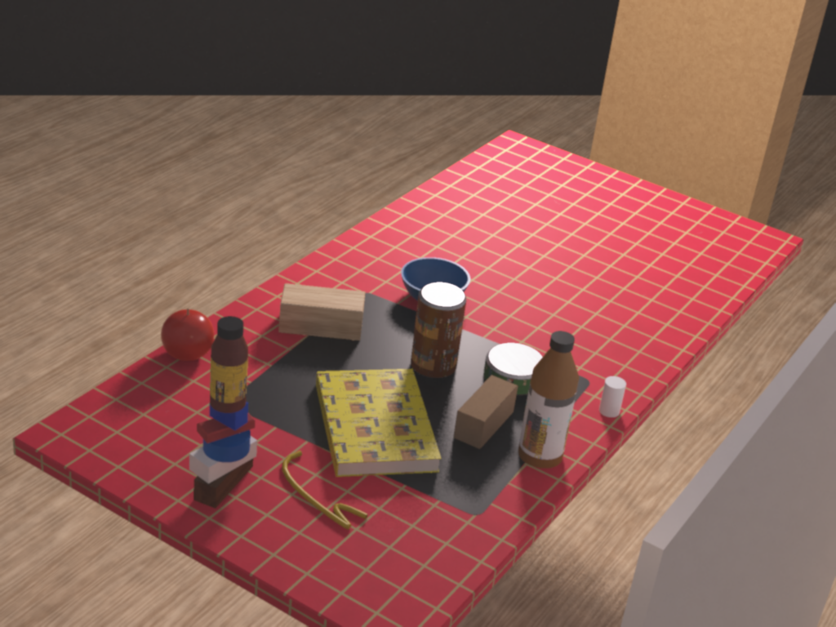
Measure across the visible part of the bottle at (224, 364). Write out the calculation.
Physical span ≈ 4.1 cm
Edge pixels: (211, 364), (247, 365)
Apparent span = √((247 − 211)² + (365 − 364)²) = 36 px
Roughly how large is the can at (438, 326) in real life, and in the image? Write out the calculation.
Physical span ≈ 13.4 cm
Edge pixels: (432, 378), (444, 283)
Apparent span = √((444 − 432)² + (378 − 283)²) = 96 px
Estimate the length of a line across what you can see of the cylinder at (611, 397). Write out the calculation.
Physical span ≈ 5.7 cm
Edge pixels: (608, 416), (616, 376)
Apparent span = √((616 − 608)² + (416 − 376)²) = 41 px
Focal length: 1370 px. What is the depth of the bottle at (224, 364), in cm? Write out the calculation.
Distance = focal length × physical span / apparent span = 1370 × 4.1 / 36 = 156.0 cm
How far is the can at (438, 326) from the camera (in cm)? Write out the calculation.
Distance = focal length × physical span / apparent span = 1370 × 13.4 / 96 = 191.2 cm
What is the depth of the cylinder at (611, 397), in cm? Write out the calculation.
Distance = focal length × physical span / apparent span = 1370 × 5.7 / 41 = 190.5 cm
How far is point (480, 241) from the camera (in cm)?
226.1
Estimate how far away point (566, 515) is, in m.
2.997
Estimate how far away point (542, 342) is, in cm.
202.7
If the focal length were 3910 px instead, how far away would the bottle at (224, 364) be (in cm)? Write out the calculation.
Distance = focal length × physical span / apparent span = 3910 × 4.1 / 36 = 445.3 cm
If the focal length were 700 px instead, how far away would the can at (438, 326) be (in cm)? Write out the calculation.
Distance = focal length × physical span / apparent span = 700 × 13.4 / 96 = 97.7 cm
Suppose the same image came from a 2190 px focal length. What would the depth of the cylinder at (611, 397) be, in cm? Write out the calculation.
Distance = focal length × physical span / apparent span = 2190 × 5.7 / 41 = 304.5 cm
